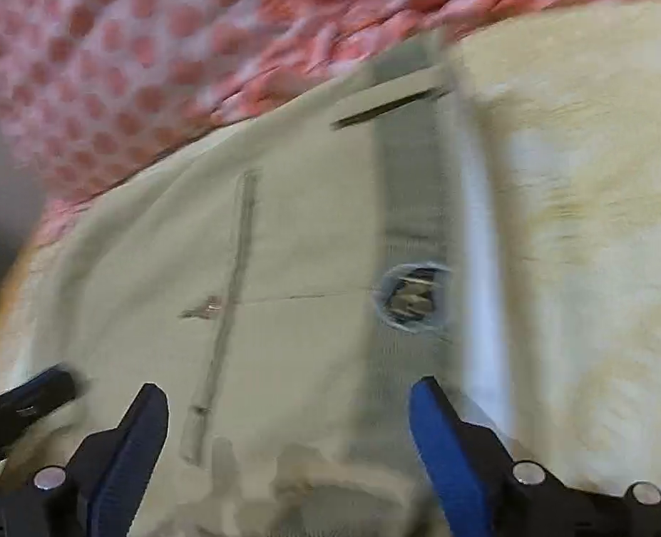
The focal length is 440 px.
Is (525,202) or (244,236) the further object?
(244,236)

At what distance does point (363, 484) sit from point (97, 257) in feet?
0.764

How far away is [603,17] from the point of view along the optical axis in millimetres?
170

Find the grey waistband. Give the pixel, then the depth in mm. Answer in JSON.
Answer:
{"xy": [415, 210], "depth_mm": 142}

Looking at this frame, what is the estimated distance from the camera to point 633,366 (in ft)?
0.319

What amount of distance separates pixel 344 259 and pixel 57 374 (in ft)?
0.572

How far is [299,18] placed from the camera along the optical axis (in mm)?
283

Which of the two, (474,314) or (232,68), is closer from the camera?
(474,314)

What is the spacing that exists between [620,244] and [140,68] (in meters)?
0.355

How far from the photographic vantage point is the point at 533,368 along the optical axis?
11.2cm

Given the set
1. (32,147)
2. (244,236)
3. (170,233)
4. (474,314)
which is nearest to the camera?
(474,314)

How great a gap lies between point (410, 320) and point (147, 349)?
0.431 ft

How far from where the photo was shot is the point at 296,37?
28.7 cm

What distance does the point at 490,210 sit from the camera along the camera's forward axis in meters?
0.135

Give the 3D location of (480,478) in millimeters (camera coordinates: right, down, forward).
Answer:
(30, 40, 75)

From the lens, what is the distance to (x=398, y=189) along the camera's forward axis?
0.489 ft

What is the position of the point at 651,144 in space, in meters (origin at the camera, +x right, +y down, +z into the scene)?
(0.120, -0.046, 0.126)

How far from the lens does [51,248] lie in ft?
1.565
